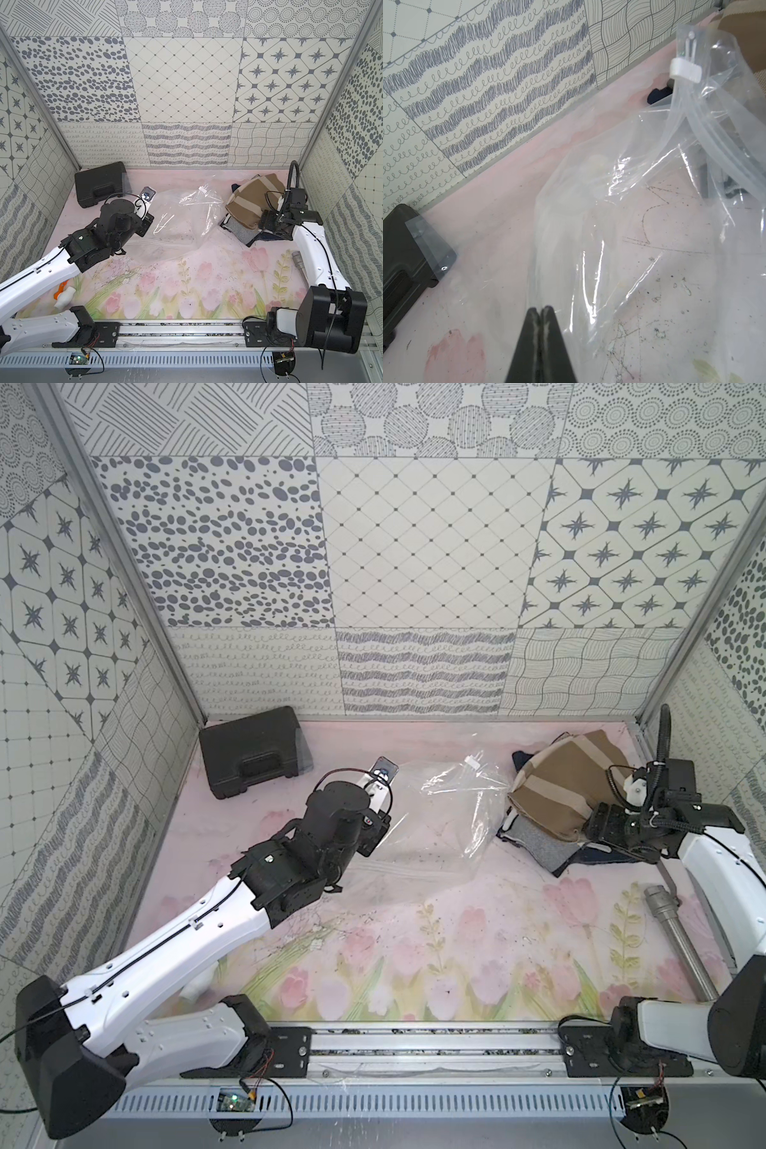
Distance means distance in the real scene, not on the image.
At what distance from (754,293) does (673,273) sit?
0.09 m

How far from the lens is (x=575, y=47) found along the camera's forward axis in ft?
1.72

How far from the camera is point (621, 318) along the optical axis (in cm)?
32.7

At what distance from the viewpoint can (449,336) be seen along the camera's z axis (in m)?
0.36

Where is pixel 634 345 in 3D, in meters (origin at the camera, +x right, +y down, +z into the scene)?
(0.072, 0.182, 0.311)

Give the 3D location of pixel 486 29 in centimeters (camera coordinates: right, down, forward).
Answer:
(-16.2, -28.0, 40.8)

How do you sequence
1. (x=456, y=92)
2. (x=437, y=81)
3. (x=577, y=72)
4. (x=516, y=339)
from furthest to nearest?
1. (x=577, y=72)
2. (x=456, y=92)
3. (x=437, y=81)
4. (x=516, y=339)

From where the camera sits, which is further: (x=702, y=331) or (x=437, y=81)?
(x=437, y=81)

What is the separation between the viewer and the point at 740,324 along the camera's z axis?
304mm

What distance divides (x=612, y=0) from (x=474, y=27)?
0.990 feet

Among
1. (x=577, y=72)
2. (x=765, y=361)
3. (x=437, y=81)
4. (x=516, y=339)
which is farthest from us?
(x=577, y=72)

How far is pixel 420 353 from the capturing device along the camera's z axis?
0.35 meters

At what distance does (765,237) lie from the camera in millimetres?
348

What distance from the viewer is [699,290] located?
0.33 meters

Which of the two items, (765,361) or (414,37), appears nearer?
(765,361)

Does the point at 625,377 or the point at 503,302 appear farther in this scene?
the point at 503,302

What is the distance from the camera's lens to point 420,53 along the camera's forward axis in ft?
1.22

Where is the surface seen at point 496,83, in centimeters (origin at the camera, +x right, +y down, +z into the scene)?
(-16.8, -21.5, 47.4)

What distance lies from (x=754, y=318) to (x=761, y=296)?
0.089 feet

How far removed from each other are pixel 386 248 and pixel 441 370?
9.01 inches

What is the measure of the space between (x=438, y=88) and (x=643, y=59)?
1.610 feet

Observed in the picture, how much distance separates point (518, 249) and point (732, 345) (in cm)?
31.0

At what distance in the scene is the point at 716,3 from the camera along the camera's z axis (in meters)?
0.68
